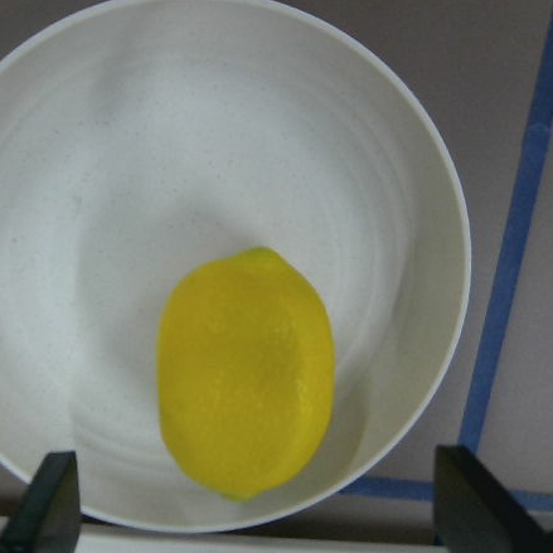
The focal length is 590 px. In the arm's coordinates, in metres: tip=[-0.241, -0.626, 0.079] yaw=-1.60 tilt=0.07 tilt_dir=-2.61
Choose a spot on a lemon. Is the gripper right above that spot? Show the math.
Lemon: pixel (243, 370)
Where the gripper would land: (244, 423)
Gap right in the image ~ 0.001 m
Gap up in the image ~ 0.016 m
Image right, in the arm's axes = (cos(yaw), sin(yaw)) = (cos(-1.60), sin(-1.60)) = (-0.029, -1.000)
Image up, in the arm's axes = (-sin(yaw), cos(yaw)) = (1.000, -0.029)
Move = gap right * image right + gap up * image up = 0.001 * (-0.029, -1.000) + 0.016 * (1.000, -0.029) = (0.016, -0.001) m
New position = tip + move = (-0.241, -0.626) + (0.016, -0.001) = (-0.225, -0.627) m
Length of the move = sqrt(0.016**2 + (-0.001)**2) = 0.016 m
Lined up (within 0.02 m)? 0.016 < 0.02, so yes
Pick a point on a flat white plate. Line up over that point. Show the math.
Flat white plate: pixel (56, 199)
Where the gripper would land: (244, 423)
Gap right in the image ~ -0.065 m
Gap up in the image ~ 0.067 m
Image right, in the arm's axes = (cos(yaw), sin(yaw)) = (cos(-1.60), sin(-1.60)) = (-0.029, -1.000)
Image up, in the arm's axes = (-sin(yaw), cos(yaw)) = (1.000, -0.029)
Move = gap right * image right + gap up * image up = -0.065 * (-0.029, -1.000) + 0.067 * (1.000, -0.029) = (0.069, 0.063) m
New position = tip + move = (-0.241, -0.626) + (0.069, 0.063) = (-0.172, -0.563) m
Length of the move = sqrt(0.069**2 + 0.063**2) = 0.093 m
Lined up already (within 0.02 m)? 0.093 >= 0.02, so no
